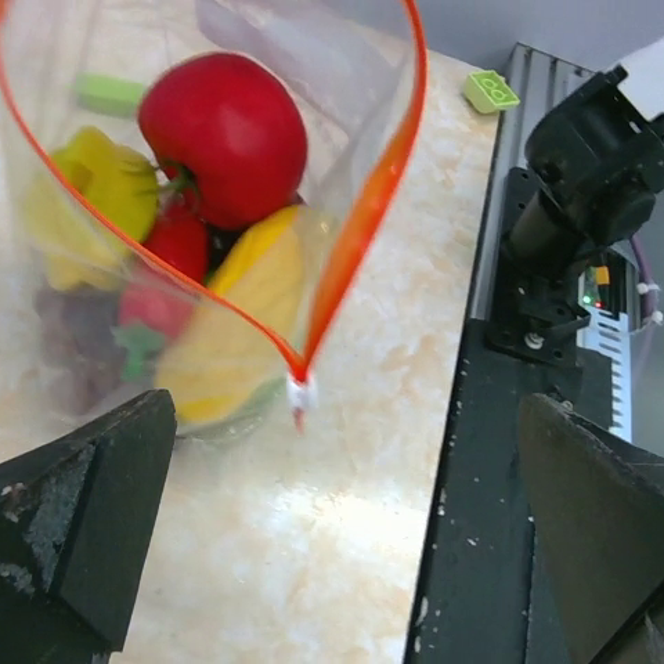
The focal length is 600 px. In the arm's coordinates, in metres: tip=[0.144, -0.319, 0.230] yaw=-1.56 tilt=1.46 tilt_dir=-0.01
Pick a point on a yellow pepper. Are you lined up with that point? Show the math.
Yellow pepper: pixel (219, 363)
Spot straight below the gripper: (267, 582)
Offset right in the picture ≈ -0.034 m
Offset up in the picture ≈ 0.049 m
Picture right, in the arm's axes = (cos(yaw), sin(yaw)) = (cos(-1.56), sin(-1.56)) = (0.011, -1.000)
Picture up, in the arm's axes = (-sin(yaw), cos(yaw)) = (1.000, 0.011)
Move = offset right × picture right + offset up × picture up = -0.034 × (0.011, -1.000) + 0.049 × (1.000, 0.011) = (0.049, 0.035) m
Goal = tip + move = (0.144, -0.319) + (0.049, 0.035) = (0.193, -0.284) m
Length of the move = √(0.049² + 0.035²) = 0.060 m
Lined up (within 0.02 m)? 0.060 ≥ 0.02, so no
